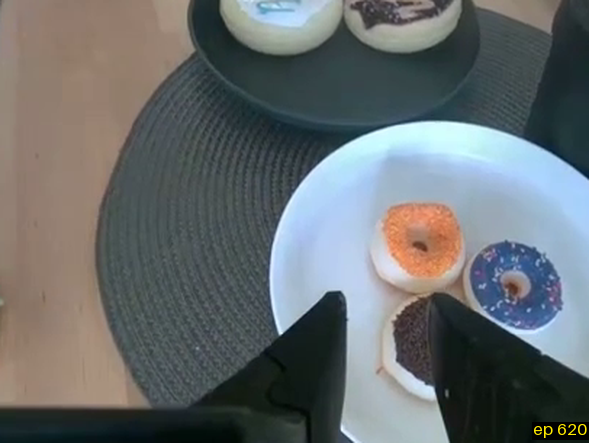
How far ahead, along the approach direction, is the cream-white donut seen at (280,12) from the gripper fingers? Along where the gripper points, the separation between its tips and the cream-white donut seen at (280,12) is 23.0 cm.
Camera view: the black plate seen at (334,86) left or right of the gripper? To grasp the black plate seen at (334,86), the jaws have to slide left.
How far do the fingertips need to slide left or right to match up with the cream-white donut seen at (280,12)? The sideways correction needed to align the end effector with the cream-white donut seen at (280,12) is 4.9 cm to the left.
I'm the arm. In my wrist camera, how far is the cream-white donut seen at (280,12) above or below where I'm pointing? In the wrist view, the vertical jog that puts the tool tip in line with the cream-white donut seen at (280,12) is 9.0 cm up.
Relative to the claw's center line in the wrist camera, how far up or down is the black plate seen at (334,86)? According to the wrist camera, the black plate seen at (334,86) sits relative to the claw's center line at 4.5 cm up.
